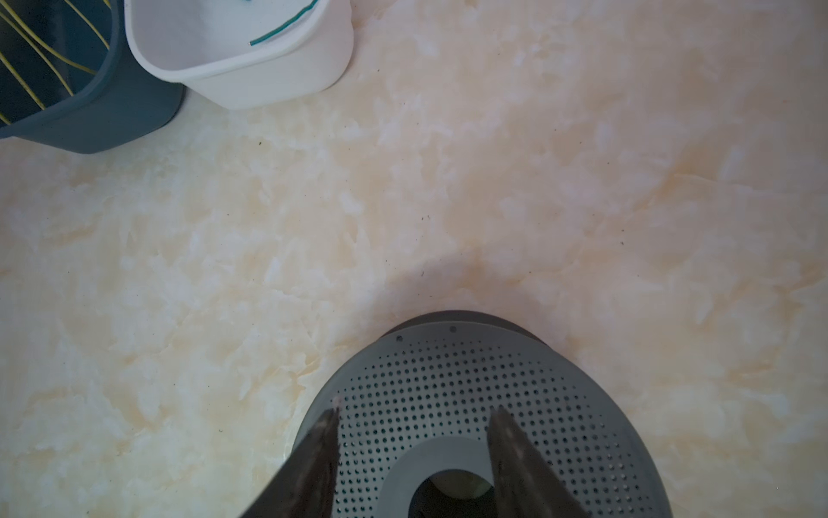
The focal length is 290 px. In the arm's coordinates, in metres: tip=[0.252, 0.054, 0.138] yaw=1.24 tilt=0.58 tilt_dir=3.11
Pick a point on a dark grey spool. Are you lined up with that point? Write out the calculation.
Dark grey spool: at (470, 372)
Where the gripper would land: (430, 371)
Gap right in the image ≈ 0.021 m
Gap up in the image ≈ 0.000 m
Image right, in the arm's axes = (cos(yaw), sin(yaw)) = (cos(1.24), sin(1.24)) = (0.325, 0.946)
Image up, in the arm's axes = (-sin(yaw), cos(yaw)) = (-0.946, 0.325)
Move = gap right × image right + gap up × image up = 0.021 × (0.325, 0.946) + 0.000 × (-0.946, 0.325) = (0.007, 0.020) m
Goal = tip + move = (0.252, 0.054) + (0.007, 0.020) = (0.259, 0.074) m
Distance to move = √(0.007² + 0.020²) = 0.021 m
Lined up (within 0.02 m)? 0.021 ≥ 0.02, so no
